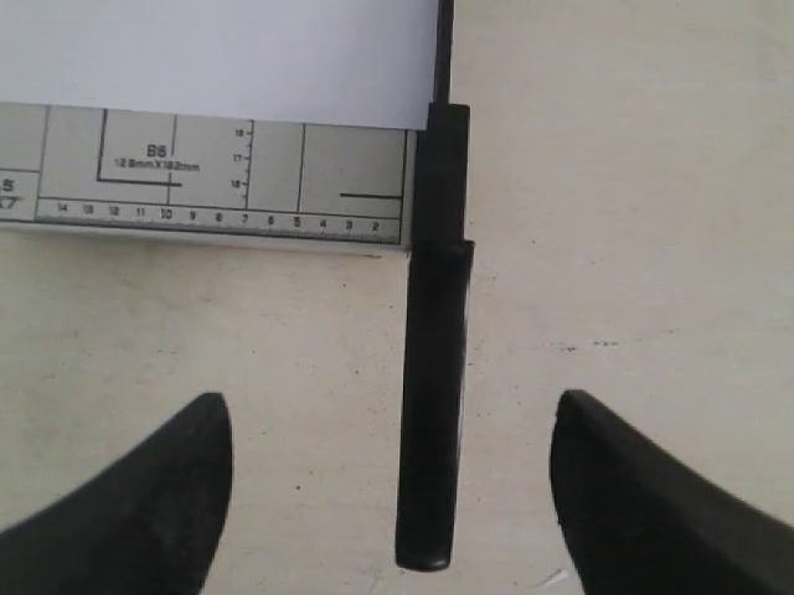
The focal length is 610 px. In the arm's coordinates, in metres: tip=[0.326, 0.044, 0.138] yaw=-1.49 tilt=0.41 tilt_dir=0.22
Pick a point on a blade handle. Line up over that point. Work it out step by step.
Blade handle: pixel (434, 410)
Spot straight below the gripper: (401, 387)
Error right in the image ≈ 0.011 m
Error up in the image ≈ -0.006 m
Image right, in the arm's axes = (cos(yaw), sin(yaw)) = (cos(-1.49), sin(-1.49)) = (0.081, -0.997)
Image up, in the arm's axes = (-sin(yaw), cos(yaw)) = (0.997, 0.081)
Move = error right * image right + error up * image up = 0.011 * (0.081, -0.997) + (-0.006) * (0.997, 0.081) = (-0.005, -0.011) m
New position = tip + move = (0.326, 0.044) + (-0.005, -0.011) = (0.321, 0.033) m
Distance to move = sqrt((-0.005)^2 + (-0.011)^2) = 0.012 m
Lined up before the move (within 0.02 m)? 0.012 < 0.02, so yes
